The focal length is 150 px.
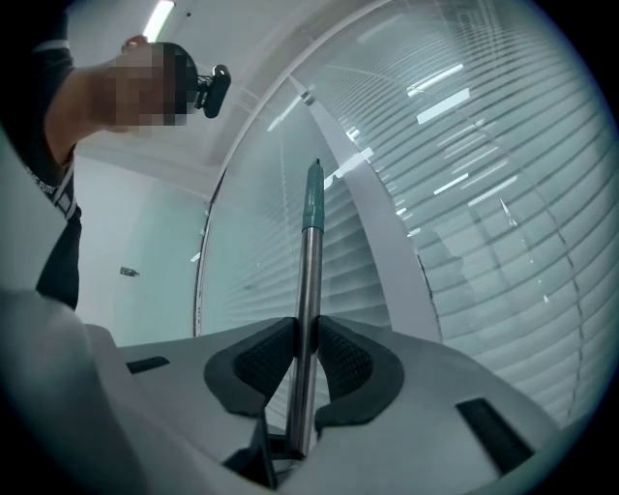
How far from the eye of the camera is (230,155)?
1.798m

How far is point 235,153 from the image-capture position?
59.07 inches

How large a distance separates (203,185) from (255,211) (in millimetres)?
2793

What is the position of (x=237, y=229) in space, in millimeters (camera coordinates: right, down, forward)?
(-272, -58, 521)

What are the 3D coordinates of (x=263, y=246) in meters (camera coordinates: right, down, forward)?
(-0.109, 0.003, 0.341)

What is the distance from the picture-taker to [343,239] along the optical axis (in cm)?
18.9

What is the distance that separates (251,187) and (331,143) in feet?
1.278

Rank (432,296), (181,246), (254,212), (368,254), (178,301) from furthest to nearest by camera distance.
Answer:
(181,246)
(178,301)
(254,212)
(368,254)
(432,296)

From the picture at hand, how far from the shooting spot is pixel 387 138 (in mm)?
163

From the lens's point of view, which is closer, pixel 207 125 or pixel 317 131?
pixel 317 131

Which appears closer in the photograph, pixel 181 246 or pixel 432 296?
pixel 432 296

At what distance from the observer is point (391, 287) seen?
11.8cm

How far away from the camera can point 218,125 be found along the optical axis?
2.031 metres

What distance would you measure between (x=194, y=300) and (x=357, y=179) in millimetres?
2143

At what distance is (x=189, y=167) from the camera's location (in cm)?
222.3

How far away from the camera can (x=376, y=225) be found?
0.464 feet

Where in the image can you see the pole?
(308, 281)

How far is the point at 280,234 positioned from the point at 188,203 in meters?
2.618
